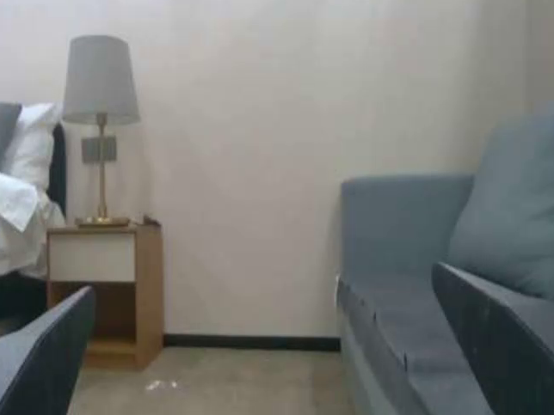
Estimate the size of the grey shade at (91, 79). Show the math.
Physical size ~ 26.4 cm
Opposite edges: (66, 79), (132, 79)
Size in the image = 132 - 66 = 66 px
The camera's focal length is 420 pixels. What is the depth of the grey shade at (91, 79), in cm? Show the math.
Depth = focal length * physical size / size in the image = 420 * 26.4 / 66 = 168.0 cm
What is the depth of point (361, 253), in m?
1.702
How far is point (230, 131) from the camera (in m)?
1.938
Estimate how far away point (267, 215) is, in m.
1.930
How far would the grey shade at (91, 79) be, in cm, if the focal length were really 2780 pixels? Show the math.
Depth = focal length * physical size / size in the image = 2780 * 26.4 / 66 = 1112.0 cm
